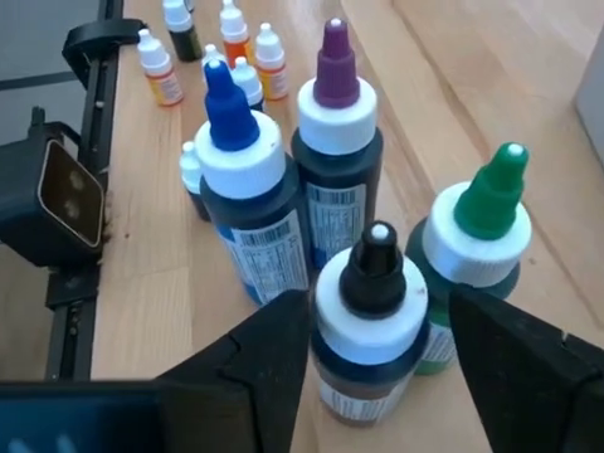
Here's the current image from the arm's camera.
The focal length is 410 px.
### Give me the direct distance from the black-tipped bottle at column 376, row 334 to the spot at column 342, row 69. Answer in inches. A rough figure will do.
~3 in

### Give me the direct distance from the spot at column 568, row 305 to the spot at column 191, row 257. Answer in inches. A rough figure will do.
~8 in

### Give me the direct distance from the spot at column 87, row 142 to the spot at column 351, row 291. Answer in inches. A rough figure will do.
~10 in

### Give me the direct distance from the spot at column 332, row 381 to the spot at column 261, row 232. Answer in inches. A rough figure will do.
~2 in

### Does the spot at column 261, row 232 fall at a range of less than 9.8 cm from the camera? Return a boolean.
false

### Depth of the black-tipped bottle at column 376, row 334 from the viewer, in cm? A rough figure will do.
~9 cm

